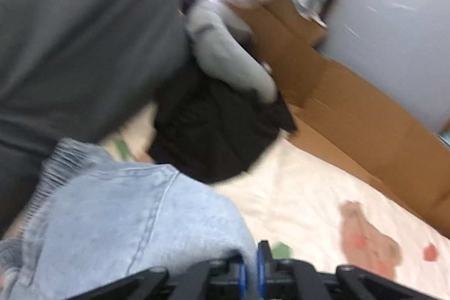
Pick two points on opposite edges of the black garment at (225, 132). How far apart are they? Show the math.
Physical size ≈ 25.1 cm
Opposite edges: (158, 103), (264, 149)
Size in pixels = √((264 − 158)² + (149 − 103)²) = 116 px
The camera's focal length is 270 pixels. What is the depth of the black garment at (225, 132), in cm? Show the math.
Depth = focal length × physical size ÷ size in pixels = 270 × 25.1 ÷ 116 = 58.4 cm
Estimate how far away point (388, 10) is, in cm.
56.4
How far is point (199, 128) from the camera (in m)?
0.550
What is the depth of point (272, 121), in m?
0.589
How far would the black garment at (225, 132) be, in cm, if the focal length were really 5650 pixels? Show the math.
Depth = focal length × physical size ÷ size in pixels = 5650 × 25.1 ÷ 116 = 1222.5 cm
